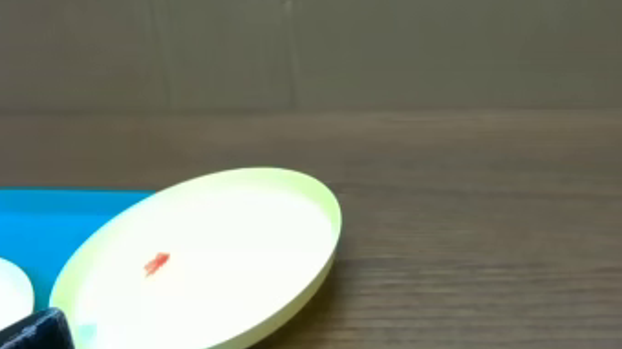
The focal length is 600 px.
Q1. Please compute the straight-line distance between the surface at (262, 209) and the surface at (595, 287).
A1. approx 22.8 cm

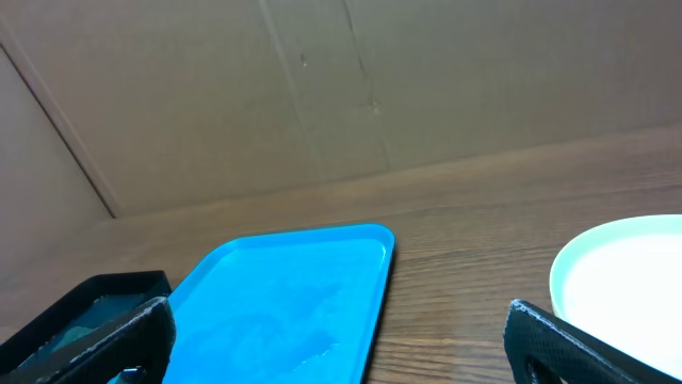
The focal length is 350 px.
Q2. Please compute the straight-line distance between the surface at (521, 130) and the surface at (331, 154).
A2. approx 32.9 cm

